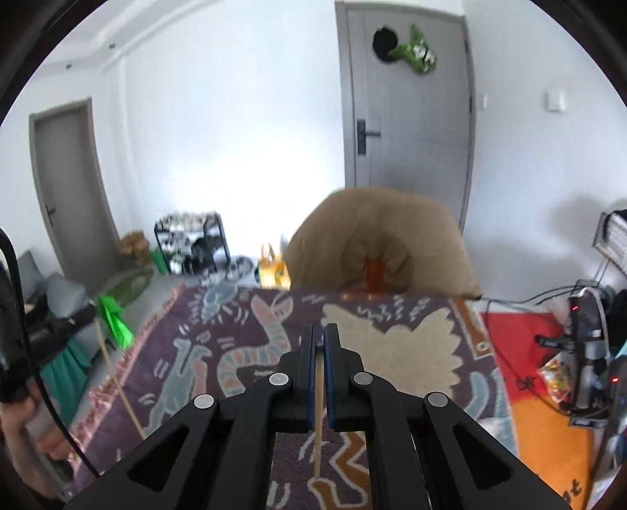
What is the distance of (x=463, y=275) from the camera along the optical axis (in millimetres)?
505

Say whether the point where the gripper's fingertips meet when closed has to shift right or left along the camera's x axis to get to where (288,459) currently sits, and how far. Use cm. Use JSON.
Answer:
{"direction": "left", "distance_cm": 3.8}

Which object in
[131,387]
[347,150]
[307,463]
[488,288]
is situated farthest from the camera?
[347,150]

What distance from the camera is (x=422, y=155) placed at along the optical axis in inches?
52.39

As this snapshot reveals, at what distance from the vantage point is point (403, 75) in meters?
1.053

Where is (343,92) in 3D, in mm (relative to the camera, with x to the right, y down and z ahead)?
(164, -1097, 1195)

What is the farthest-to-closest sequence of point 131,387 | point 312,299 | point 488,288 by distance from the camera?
point 488,288
point 312,299
point 131,387

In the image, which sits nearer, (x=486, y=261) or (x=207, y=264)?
(x=486, y=261)

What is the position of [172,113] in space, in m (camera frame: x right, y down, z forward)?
(-1.150, -1.241, 1.361)

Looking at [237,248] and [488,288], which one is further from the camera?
[237,248]

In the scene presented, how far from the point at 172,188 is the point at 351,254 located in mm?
1852

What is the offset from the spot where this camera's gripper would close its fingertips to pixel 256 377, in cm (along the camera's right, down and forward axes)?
(-9.8, 13.4, 22.2)

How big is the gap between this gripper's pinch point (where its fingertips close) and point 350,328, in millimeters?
316

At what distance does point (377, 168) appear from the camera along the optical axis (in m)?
1.441

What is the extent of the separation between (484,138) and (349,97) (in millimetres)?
870

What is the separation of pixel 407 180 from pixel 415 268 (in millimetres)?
1100

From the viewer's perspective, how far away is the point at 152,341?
0.402m

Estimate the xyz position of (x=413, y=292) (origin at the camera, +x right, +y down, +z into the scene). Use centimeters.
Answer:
(25.0, 5.6, 59.6)

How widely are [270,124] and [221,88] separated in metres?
0.498

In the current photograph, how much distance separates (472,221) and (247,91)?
174.6 centimetres

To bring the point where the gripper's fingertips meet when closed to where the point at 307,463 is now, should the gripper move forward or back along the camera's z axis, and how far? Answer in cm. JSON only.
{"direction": "forward", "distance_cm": 10.2}

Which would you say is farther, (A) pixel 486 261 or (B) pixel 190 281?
(B) pixel 190 281

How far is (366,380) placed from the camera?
7.3 cm

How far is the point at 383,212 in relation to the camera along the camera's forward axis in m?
0.630

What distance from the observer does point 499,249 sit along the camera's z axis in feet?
3.317

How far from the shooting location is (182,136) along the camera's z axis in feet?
4.833

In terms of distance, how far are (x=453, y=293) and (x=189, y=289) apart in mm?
651
